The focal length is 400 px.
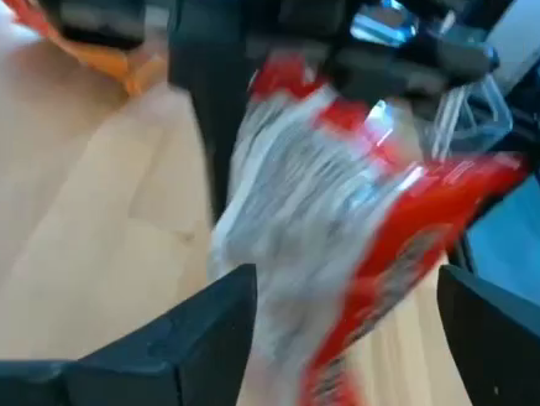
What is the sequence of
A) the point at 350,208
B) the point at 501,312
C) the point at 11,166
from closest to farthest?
the point at 501,312
the point at 350,208
the point at 11,166

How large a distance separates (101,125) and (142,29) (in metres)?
0.204

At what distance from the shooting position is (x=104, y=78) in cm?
37.6

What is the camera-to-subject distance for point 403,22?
5.40 inches

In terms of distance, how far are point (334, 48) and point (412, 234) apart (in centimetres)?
9.9

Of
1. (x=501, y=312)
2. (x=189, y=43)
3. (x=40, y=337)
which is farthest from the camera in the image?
(x=40, y=337)

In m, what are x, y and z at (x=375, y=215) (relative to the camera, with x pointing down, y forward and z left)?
(0.003, 0.101, -0.027)

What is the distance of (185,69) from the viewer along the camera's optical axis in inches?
6.11

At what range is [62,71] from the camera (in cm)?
36.5

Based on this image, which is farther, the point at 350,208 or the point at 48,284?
the point at 48,284

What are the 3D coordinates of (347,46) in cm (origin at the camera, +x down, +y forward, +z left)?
(-6.6, 16.7, -3.3)

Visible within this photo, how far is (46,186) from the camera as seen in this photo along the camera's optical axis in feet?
0.952

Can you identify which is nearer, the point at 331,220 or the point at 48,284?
the point at 331,220

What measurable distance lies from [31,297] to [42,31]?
0.687ft

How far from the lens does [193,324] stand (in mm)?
71

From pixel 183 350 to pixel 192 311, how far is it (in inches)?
0.59

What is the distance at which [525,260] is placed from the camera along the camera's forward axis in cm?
182.2

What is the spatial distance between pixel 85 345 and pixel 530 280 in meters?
2.015

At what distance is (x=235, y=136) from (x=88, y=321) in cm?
15.3

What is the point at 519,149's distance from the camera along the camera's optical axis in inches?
23.21

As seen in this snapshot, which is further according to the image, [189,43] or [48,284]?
[48,284]

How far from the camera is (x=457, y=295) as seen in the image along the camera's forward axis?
0.290 feet

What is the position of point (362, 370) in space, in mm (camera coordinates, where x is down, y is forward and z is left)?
(119, 276, -66)
